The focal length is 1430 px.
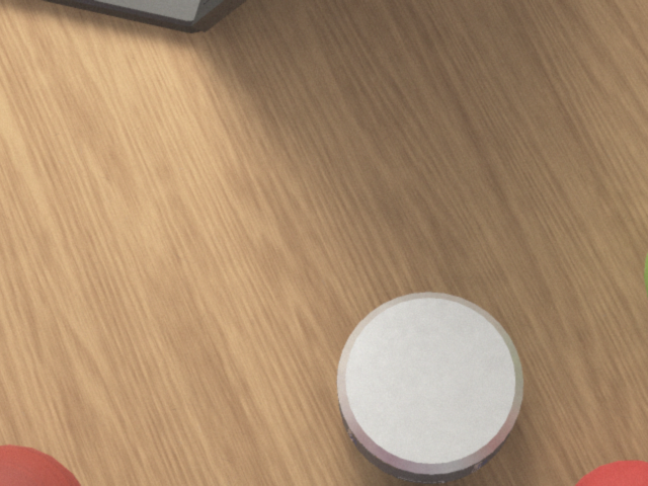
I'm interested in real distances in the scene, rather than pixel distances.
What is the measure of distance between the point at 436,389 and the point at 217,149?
0.572 ft

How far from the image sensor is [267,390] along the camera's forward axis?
26.98 inches

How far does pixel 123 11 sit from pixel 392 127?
0.501 feet

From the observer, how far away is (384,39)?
74.3 cm

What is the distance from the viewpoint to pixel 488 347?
653mm

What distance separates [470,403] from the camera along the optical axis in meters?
0.644

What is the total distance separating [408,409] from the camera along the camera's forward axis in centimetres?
64.5

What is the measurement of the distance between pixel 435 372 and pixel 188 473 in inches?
5.01

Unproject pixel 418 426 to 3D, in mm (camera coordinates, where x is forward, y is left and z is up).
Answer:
(642, -42, -82)

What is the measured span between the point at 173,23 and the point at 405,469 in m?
0.263

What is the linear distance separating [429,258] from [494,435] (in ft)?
0.343

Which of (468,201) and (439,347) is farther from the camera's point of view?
(468,201)

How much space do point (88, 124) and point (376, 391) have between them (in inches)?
8.31

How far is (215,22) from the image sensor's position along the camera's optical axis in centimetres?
72.6

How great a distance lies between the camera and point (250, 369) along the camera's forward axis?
689mm

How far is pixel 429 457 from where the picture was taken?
2.091ft

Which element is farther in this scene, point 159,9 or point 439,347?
point 159,9

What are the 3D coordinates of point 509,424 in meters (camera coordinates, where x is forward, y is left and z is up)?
(0.643, -0.084, -0.082)

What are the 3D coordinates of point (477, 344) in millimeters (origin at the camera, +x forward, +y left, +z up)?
(653, -70, -46)

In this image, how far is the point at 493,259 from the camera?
2.306 feet
